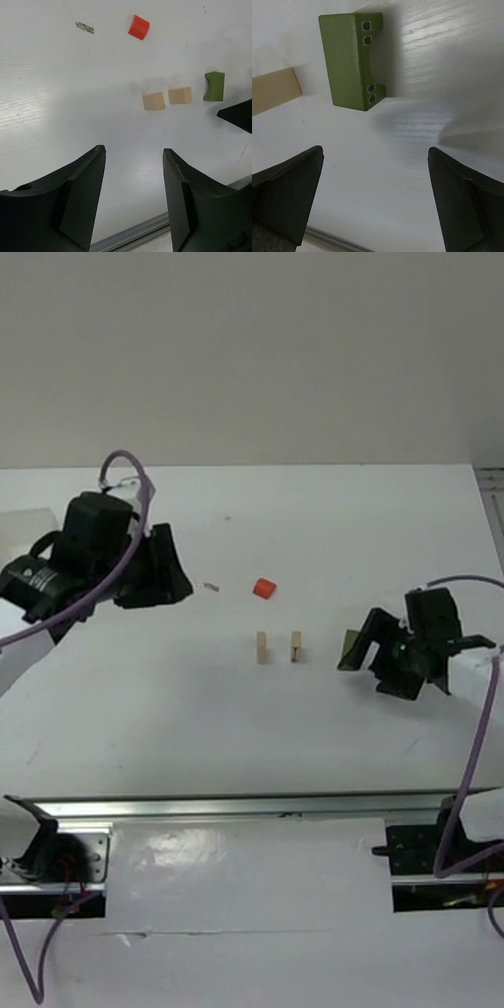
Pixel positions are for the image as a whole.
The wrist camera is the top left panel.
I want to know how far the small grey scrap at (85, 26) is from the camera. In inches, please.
13.8

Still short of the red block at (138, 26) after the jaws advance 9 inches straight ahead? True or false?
true

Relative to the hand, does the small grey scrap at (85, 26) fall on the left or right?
left

